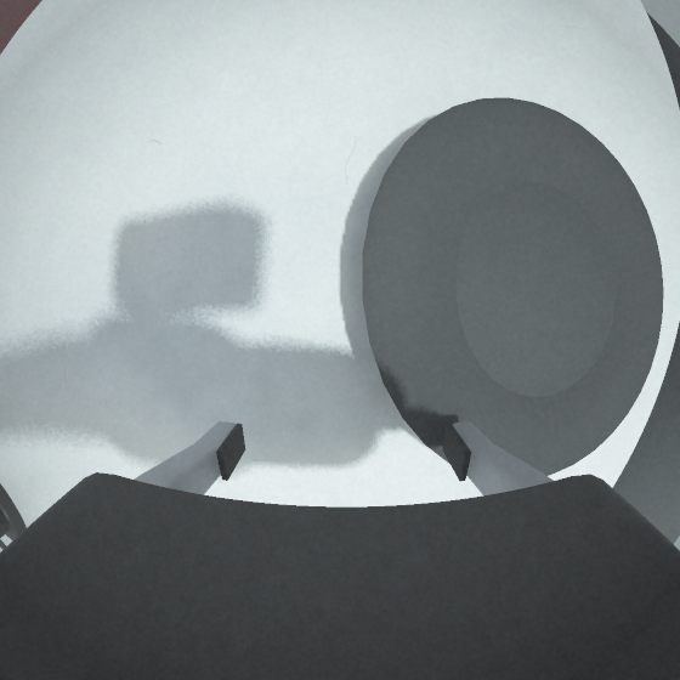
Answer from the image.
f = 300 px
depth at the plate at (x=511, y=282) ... 4.6 inches
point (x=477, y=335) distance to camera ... 4.7 inches
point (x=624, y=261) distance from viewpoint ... 4.3 inches
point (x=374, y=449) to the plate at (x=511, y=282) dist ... 3.8 inches
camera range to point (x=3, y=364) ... 5.0 inches
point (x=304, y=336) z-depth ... 4.9 inches
